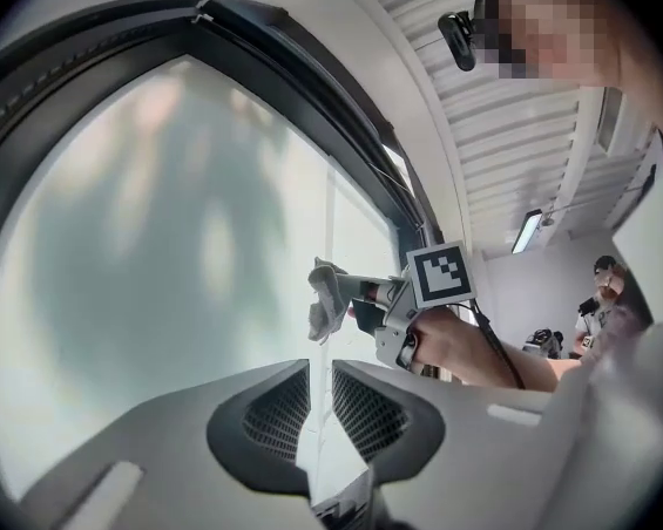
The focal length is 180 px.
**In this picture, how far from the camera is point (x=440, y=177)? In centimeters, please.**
143.1 centimeters

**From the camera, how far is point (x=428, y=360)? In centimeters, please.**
18.7 centimeters

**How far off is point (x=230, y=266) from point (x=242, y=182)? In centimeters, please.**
11.7 centimeters

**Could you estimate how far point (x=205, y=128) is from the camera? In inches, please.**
6.8 inches

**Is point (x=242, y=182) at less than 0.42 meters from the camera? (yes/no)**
yes

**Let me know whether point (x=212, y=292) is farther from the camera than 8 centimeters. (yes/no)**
yes

